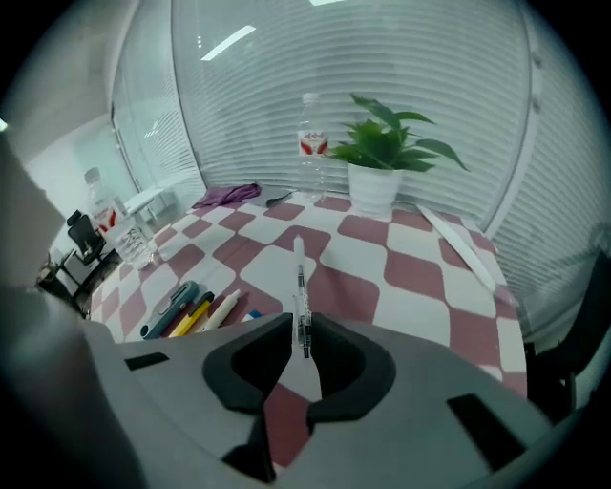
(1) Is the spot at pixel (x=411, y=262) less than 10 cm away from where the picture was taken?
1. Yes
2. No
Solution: 2.
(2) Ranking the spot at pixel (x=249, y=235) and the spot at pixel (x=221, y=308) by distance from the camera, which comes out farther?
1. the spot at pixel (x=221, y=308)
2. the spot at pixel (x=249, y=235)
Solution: 2.
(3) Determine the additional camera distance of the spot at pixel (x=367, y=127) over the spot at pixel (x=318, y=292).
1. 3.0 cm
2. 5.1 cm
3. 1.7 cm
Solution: 1.
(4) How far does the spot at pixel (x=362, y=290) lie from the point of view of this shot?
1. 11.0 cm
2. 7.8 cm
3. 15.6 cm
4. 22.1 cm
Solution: 3.
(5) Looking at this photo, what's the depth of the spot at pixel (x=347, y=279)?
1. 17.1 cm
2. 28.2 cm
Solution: 1.
